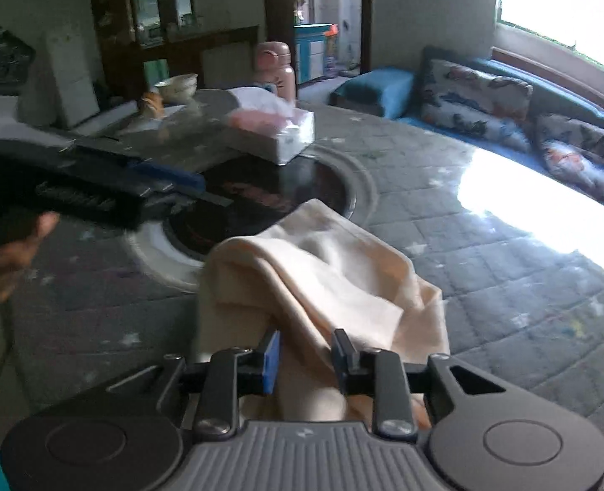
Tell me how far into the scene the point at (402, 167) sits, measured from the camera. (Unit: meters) 0.429
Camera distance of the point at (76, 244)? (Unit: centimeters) 33.5
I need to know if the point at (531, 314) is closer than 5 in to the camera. no
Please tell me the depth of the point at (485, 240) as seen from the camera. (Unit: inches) 12.3
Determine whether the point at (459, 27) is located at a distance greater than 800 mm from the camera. yes
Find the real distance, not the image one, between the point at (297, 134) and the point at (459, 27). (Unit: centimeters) 174.8
